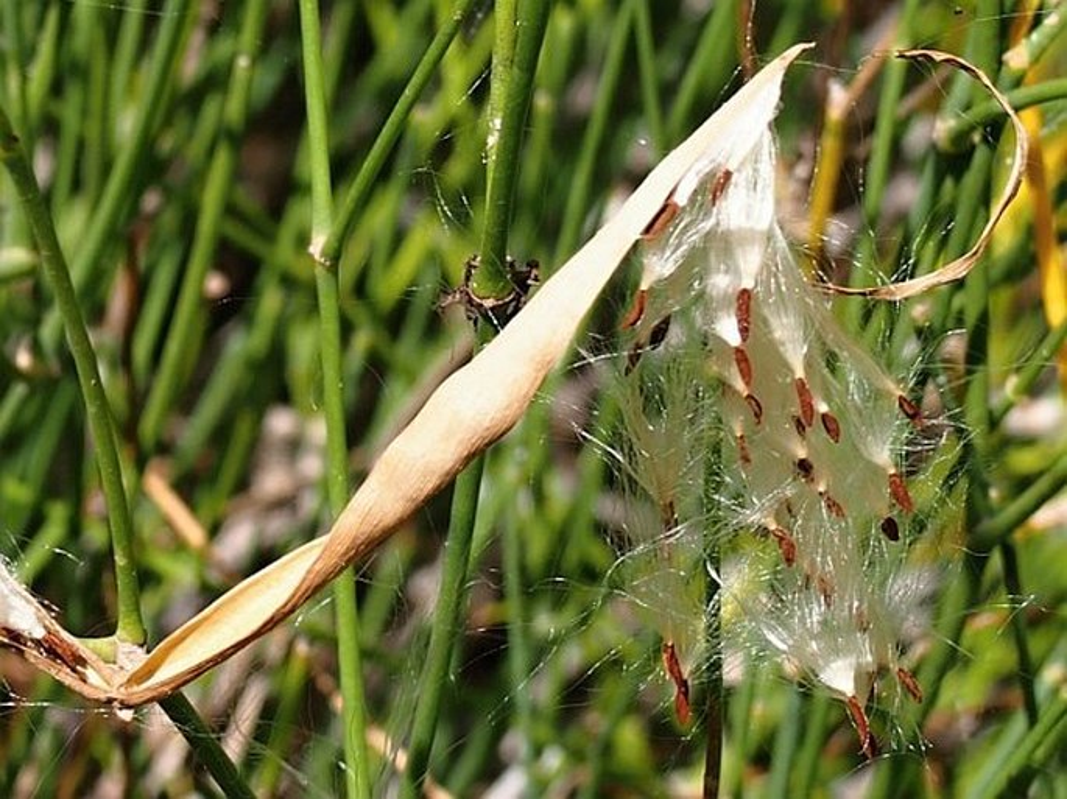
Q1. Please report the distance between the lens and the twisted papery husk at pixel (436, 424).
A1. 0.290 meters

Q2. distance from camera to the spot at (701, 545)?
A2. 0.338 meters

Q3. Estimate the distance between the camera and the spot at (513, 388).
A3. 0.289 meters

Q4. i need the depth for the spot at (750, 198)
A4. 0.309 meters

